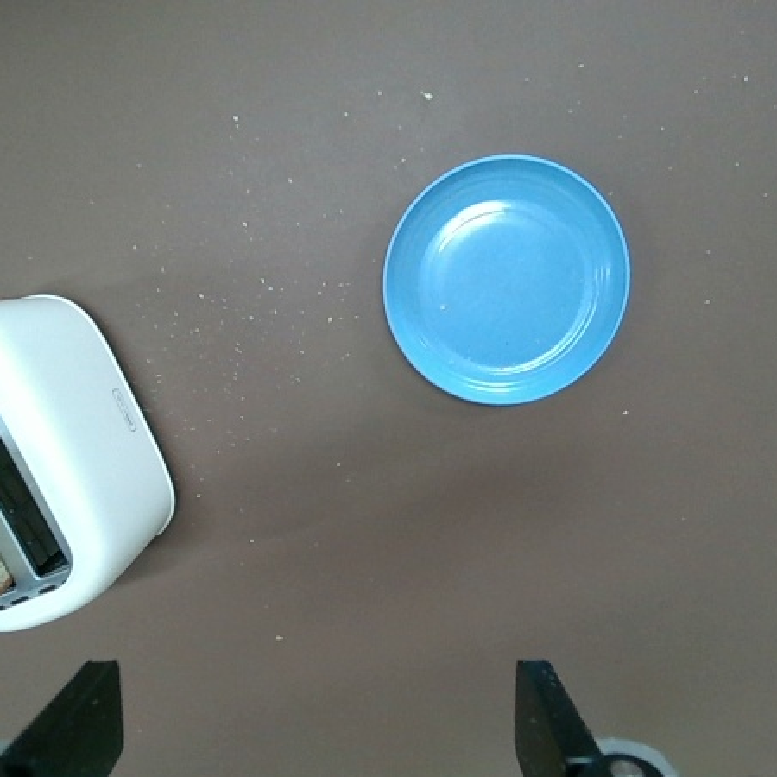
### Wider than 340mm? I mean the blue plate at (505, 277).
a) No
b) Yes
a) No

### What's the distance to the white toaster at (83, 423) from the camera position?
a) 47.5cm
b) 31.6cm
a) 47.5cm

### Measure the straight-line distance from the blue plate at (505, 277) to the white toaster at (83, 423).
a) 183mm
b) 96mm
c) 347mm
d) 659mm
c) 347mm

